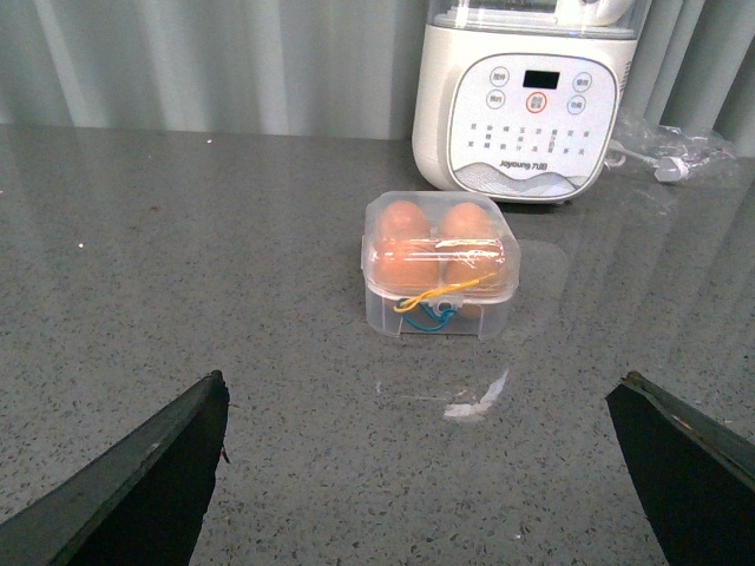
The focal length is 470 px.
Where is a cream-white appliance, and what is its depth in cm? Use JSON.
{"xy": [523, 79], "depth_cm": 41.5}
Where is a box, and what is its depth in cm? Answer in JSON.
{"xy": [441, 256], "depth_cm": 28.7}
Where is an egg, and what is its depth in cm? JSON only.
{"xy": [402, 221], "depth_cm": 32.3}
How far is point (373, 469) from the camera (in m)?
0.224
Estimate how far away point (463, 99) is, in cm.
42.8
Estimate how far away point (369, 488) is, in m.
0.215
